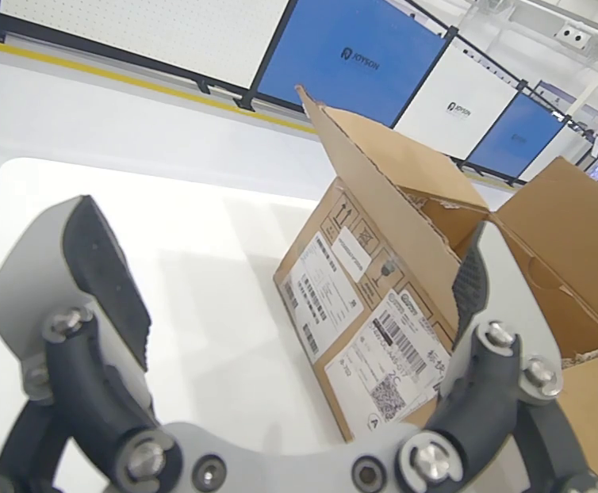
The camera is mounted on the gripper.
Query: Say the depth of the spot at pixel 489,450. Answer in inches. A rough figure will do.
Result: 3
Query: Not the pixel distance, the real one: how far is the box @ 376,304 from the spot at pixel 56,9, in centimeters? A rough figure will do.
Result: 229
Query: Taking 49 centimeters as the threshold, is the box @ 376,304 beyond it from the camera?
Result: no
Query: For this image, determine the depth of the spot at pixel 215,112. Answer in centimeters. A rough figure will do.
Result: 227
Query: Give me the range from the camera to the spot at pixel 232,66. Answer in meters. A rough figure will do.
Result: 2.34
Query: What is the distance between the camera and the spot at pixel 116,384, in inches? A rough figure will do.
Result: 3
